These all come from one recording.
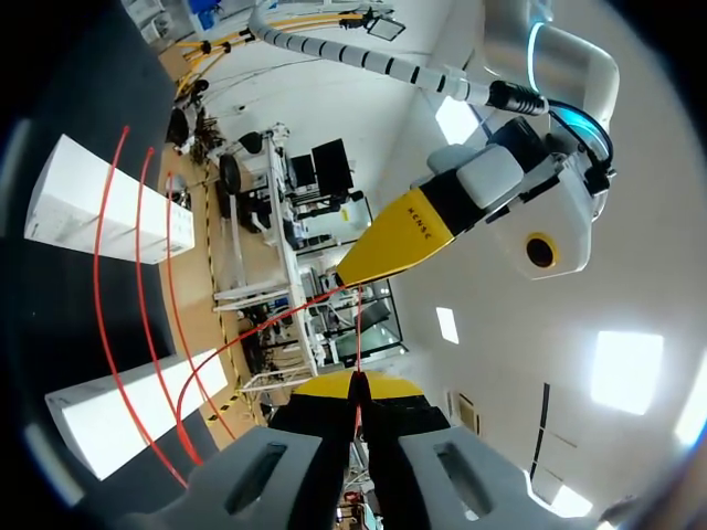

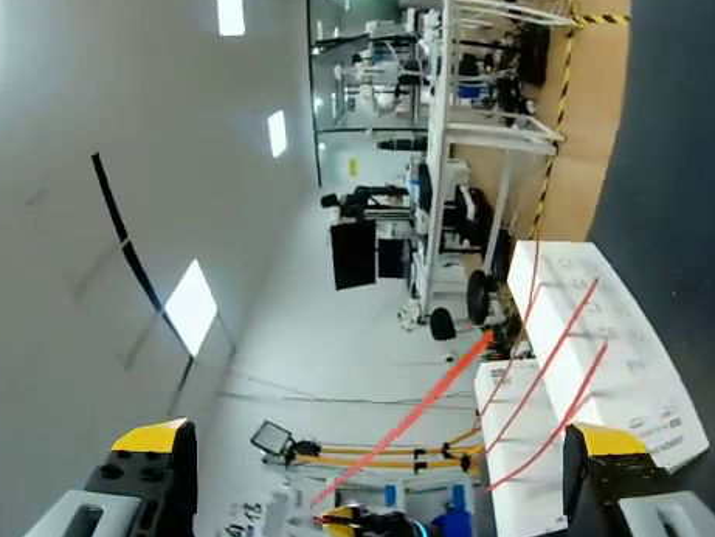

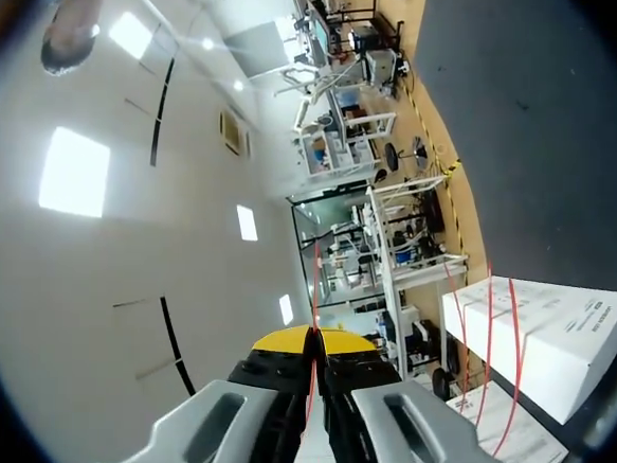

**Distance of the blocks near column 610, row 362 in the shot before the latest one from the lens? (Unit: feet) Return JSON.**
{"value_ft": 0.6}

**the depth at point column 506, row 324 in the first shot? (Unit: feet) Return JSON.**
{"value_ft": 6.6}

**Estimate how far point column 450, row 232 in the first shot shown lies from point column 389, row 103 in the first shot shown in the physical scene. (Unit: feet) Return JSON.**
{"value_ft": 11.2}

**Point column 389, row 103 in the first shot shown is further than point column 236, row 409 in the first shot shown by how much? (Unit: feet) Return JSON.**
{"value_ft": 3.7}

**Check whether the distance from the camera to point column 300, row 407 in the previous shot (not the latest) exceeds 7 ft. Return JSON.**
{"value": true}

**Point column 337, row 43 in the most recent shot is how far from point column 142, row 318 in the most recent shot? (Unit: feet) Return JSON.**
{"value_ft": 18.0}

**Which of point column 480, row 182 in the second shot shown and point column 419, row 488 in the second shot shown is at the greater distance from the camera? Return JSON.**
{"value": "point column 480, row 182 in the second shot shown"}

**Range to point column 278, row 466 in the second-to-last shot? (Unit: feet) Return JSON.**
{"value_ft": 5.7}

